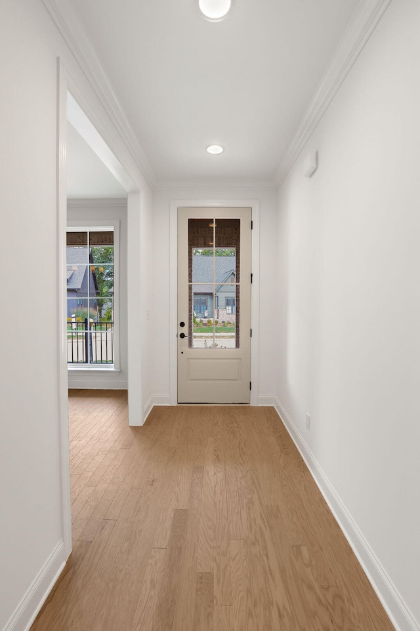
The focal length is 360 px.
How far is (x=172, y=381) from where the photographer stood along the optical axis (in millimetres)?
4293

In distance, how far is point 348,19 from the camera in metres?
1.73

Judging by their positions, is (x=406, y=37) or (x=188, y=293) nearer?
(x=406, y=37)

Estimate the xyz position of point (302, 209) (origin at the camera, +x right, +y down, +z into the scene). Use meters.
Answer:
(0.77, -0.88, 3.02)

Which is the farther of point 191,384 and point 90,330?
point 90,330

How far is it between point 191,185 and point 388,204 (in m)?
2.98

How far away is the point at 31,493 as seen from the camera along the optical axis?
142 cm

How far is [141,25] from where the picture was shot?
177 cm

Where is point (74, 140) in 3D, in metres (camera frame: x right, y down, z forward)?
(-1.19, -1.53, 3.18)

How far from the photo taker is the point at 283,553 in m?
1.80

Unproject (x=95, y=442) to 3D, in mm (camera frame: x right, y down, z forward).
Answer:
(-1019, 1124, 3232)

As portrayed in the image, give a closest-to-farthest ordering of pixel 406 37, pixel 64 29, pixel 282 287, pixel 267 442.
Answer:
1. pixel 406 37
2. pixel 64 29
3. pixel 267 442
4. pixel 282 287

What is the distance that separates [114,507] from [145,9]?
8.63ft

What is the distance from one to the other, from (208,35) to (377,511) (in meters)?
2.40

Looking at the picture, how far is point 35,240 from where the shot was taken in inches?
57.4

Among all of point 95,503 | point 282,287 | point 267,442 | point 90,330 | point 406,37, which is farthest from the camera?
point 90,330

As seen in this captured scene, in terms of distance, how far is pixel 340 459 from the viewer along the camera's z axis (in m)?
2.10

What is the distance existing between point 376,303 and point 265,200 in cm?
289

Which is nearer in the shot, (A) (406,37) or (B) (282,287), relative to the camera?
(A) (406,37)

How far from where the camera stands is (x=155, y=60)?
2039 mm

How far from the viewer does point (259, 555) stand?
179 centimetres

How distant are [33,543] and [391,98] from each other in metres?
2.31

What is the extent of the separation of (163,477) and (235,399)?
1.88 meters
